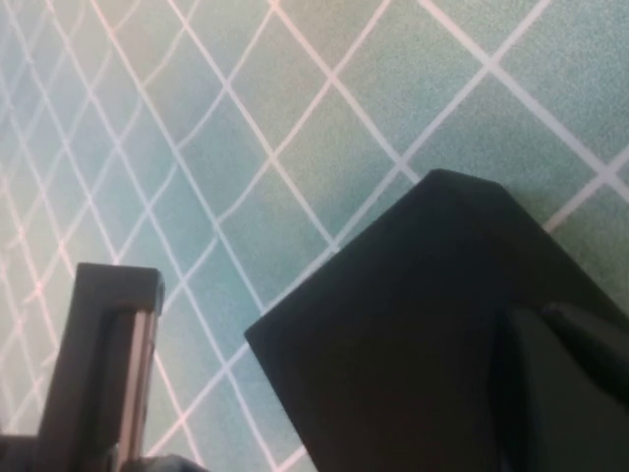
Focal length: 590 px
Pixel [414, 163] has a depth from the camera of 19.3 centimetres.
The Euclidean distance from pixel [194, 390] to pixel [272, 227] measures 8.3 centimetres.
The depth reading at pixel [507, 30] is 17.5 centimetres.
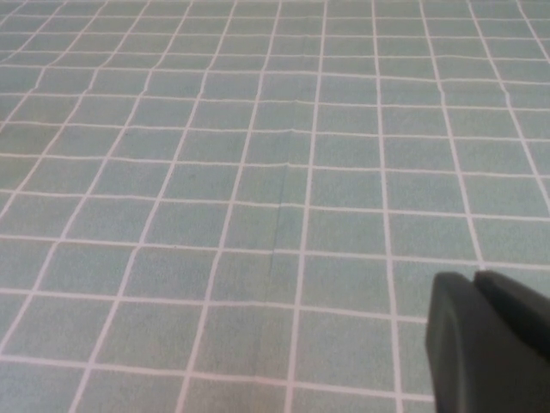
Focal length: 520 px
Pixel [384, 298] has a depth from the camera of 28.0 centimetres.
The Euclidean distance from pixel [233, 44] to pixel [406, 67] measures 16.5 centimetres.
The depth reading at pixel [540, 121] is 39.3 centimetres.
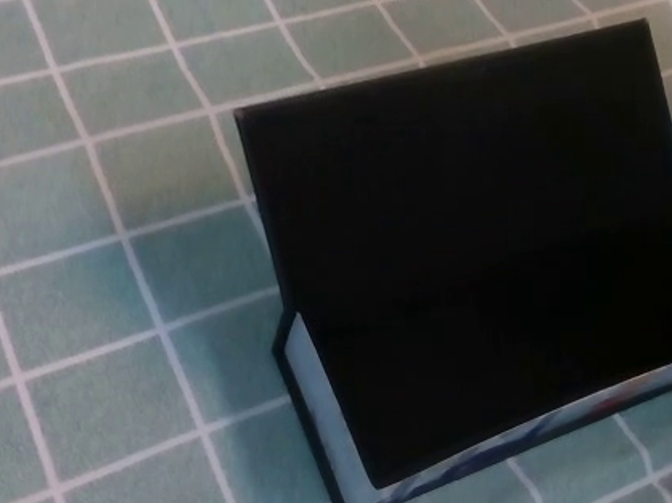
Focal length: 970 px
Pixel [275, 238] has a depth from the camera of 31.6 centimetres.
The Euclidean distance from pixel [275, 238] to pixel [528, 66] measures 10.8 centimetres.
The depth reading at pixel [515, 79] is 33.6 centimetres.
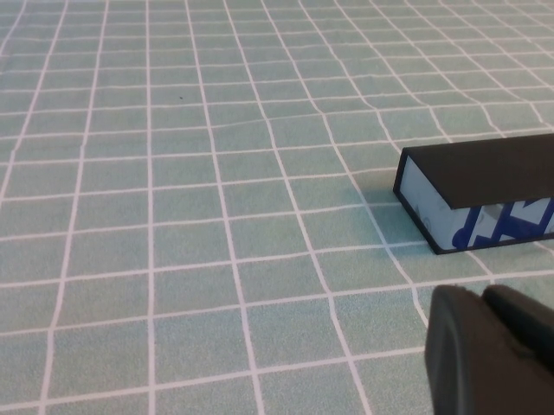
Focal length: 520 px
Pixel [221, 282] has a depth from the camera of 30.0 centimetres.
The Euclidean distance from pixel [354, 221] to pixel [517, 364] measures 27.0 centimetres.
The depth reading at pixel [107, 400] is 24.2 centimetres.
